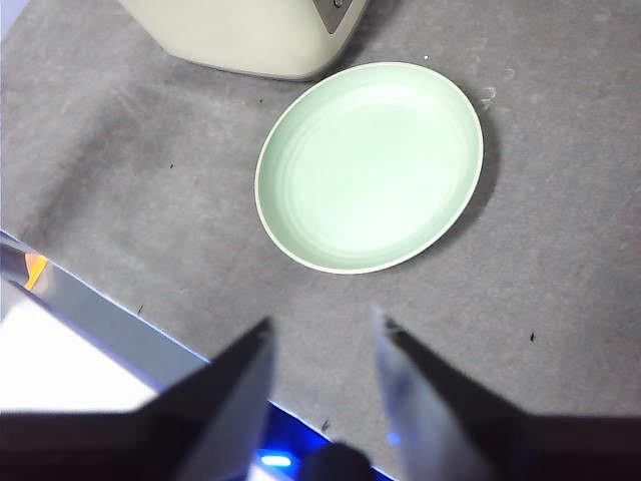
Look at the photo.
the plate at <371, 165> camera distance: 39.3 centimetres
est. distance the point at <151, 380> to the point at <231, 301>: 10.3 centimetres
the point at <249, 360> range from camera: 9.8 centimetres
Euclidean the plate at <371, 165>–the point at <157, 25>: 26.9 centimetres
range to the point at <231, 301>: 40.6 centimetres
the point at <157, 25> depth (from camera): 46.1 centimetres
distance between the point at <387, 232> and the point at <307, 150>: 11.5 centimetres
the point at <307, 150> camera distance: 42.1 centimetres
